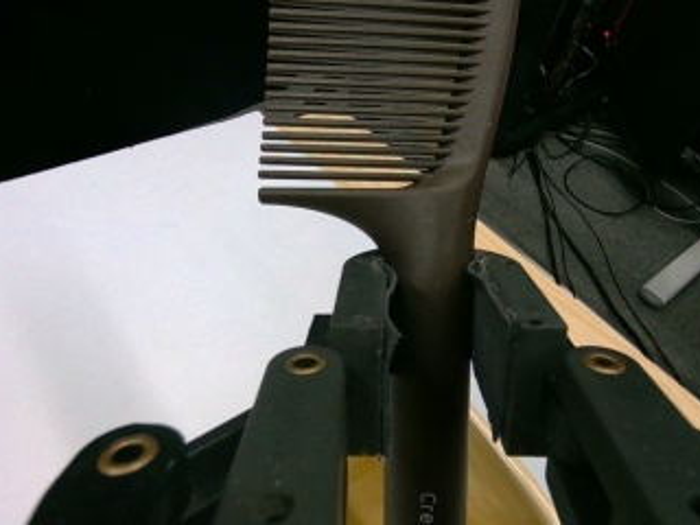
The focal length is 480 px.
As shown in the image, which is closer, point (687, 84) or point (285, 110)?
point (285, 110)

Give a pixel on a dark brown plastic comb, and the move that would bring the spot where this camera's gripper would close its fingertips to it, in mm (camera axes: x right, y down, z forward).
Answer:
(407,132), offset (-6, -33, -15)

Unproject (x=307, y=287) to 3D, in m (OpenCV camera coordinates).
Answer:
(-0.028, 0.017, 0.331)

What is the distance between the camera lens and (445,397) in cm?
9.6

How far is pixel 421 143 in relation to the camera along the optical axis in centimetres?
9.6

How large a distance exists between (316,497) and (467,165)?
69mm

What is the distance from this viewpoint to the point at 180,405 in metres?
0.27

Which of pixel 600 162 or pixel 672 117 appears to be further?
pixel 600 162

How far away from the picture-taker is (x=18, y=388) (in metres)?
0.27

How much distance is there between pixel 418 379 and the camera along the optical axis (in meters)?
0.10

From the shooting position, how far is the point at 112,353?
11.37 inches

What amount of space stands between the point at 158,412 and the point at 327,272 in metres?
0.14

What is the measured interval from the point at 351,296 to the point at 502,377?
2.9 centimetres

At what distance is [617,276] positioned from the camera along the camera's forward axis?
4.146 feet

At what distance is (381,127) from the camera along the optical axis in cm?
9.6

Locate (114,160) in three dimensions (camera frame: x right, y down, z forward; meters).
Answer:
(-0.191, -0.083, 0.403)

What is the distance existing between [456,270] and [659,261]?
1.50 meters

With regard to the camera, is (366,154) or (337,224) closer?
(366,154)
